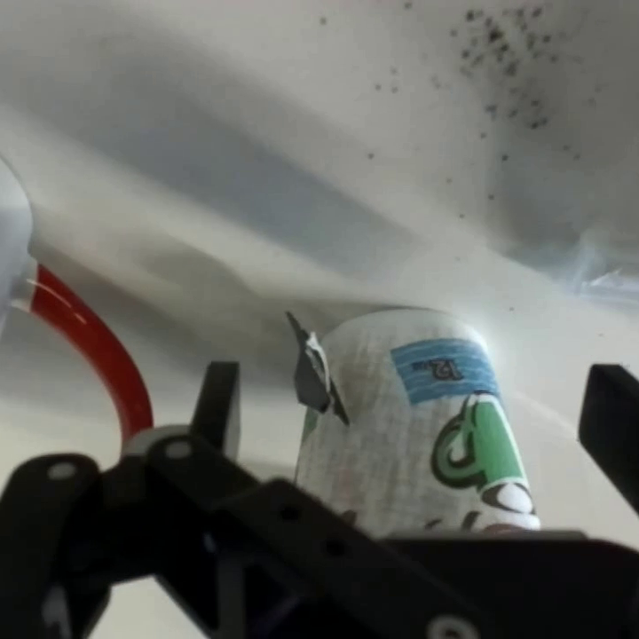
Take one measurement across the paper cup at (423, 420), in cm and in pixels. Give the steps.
Physical size: about 6.0 cm
Endpoints: (304, 425), (508, 418)
Size in the image = sqrt((508 - 304)^2 + (425 - 418)^2) = 204 px
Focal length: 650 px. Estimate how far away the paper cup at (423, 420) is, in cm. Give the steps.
Distance from the camera = focal length * physical size / size in the image = 650 * 6.0 / 204 = 19.1 cm
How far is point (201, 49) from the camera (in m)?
0.138
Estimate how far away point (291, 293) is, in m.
0.202
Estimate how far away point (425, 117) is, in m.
0.149
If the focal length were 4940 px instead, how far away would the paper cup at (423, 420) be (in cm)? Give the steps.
Distance from the camera = focal length * physical size / size in the image = 4940 * 6.0 / 204 = 145.3 cm
